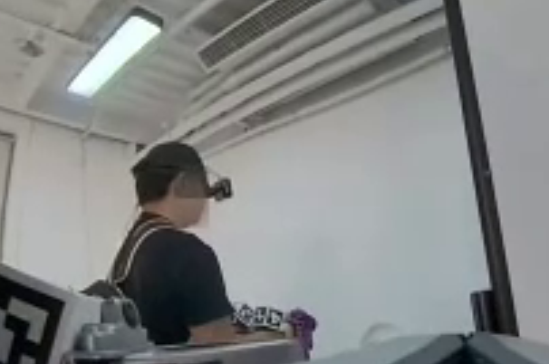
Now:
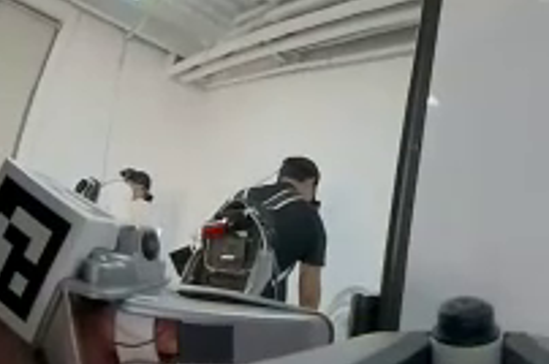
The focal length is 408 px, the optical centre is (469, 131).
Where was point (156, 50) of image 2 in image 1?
[115, 142]
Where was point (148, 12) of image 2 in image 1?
[101, 107]
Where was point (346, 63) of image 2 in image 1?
[310, 114]
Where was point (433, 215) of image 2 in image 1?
[515, 214]
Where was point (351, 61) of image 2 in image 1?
[315, 111]
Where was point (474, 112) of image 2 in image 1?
[524, 132]
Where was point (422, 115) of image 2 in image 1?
[482, 143]
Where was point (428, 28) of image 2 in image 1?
[464, 76]
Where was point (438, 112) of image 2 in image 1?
[495, 138]
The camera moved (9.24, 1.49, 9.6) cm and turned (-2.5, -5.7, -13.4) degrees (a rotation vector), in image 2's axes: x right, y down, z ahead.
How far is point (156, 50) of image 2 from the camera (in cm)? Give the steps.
Same point in image 1: (115, 142)
Lens distortion: too large to triangulate
Estimated depth ~ 336.8 cm
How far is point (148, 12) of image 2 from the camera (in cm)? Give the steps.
Same point in image 1: (101, 107)
Lens distortion: too large to triangulate
Estimated depth ~ 300.8 cm
